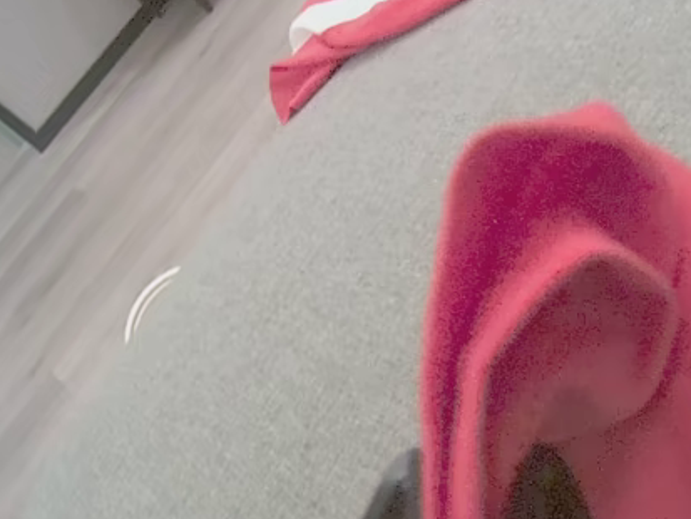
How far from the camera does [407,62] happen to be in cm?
38.8

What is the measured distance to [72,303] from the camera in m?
1.55

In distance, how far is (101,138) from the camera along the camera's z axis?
203.5cm

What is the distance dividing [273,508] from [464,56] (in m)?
0.20

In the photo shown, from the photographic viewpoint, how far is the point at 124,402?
38.7 cm

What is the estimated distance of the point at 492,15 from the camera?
0.36 m

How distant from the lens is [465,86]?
33.1 cm

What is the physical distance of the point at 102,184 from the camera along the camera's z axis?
1.83 m

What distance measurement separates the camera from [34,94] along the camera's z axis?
7.367 ft

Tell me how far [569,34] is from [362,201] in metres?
0.10

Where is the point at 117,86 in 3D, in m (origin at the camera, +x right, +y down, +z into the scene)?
(-0.541, -0.407, 2.197)

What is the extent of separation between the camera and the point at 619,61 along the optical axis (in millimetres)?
270

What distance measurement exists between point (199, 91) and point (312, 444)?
160.8cm

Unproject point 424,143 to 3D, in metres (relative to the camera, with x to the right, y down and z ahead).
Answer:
(0.031, -0.044, 0.326)

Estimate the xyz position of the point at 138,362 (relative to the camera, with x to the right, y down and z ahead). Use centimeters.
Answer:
(-9.6, 4.9, 40.1)
